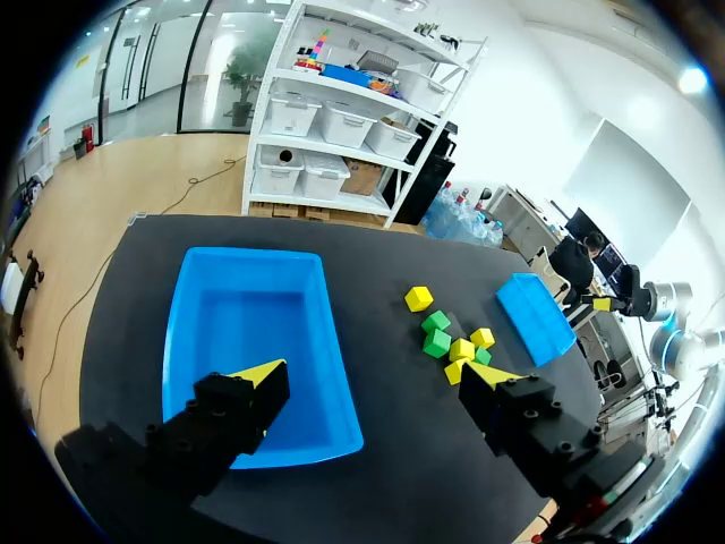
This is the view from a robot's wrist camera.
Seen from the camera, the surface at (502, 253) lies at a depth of 76.0 cm.
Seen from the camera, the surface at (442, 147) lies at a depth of 168.4 cm.
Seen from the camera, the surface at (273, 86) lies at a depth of 115.9 cm.
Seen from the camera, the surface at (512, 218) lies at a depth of 274.1 cm.
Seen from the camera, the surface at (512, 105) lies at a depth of 160.4 cm.
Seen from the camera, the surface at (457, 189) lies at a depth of 224.8 cm.
